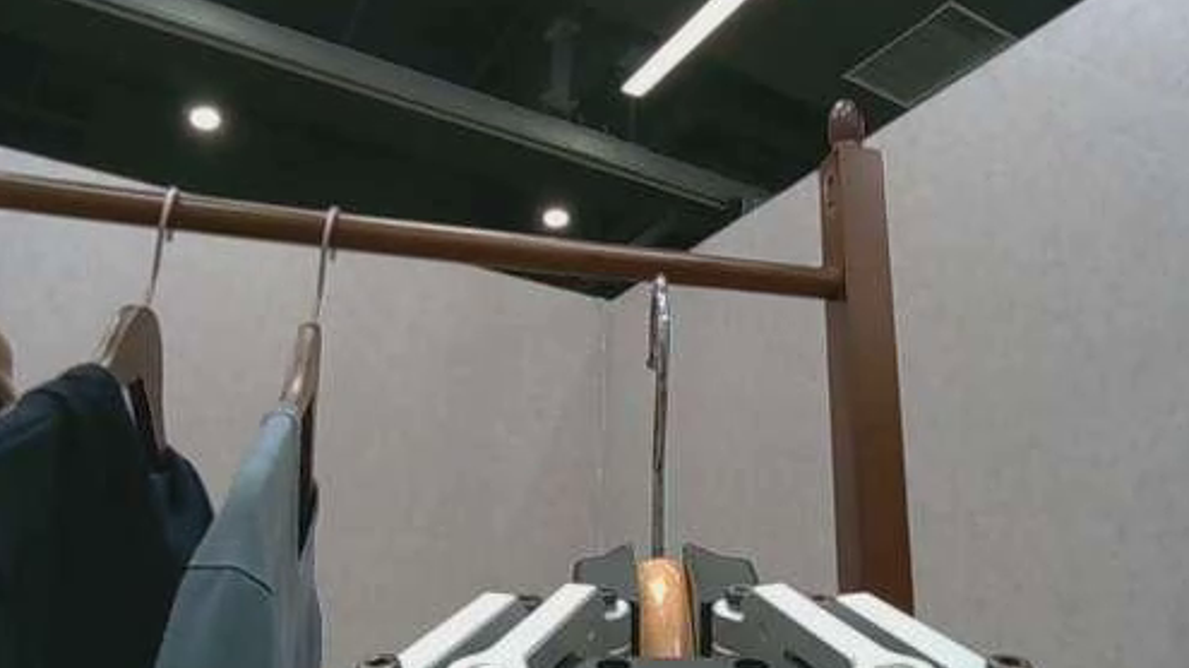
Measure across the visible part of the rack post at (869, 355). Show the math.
Actual size ≈ 4.5 cm
Opposite edges: (829, 358), (896, 354)
Apparent size = sqrt((896 - 829)^2 + (358 - 354)^2) = 67 px
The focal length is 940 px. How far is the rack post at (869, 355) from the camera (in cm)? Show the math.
Distance from the camera = focal length * actual size / apparent size = 940 * 4.5 / 67 = 63.1 cm
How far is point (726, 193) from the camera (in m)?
4.621
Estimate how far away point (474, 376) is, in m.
2.496
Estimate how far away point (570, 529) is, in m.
2.495
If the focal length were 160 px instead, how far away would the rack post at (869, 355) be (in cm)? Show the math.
Distance from the camera = focal length * actual size / apparent size = 160 * 4.5 / 67 = 10.7 cm
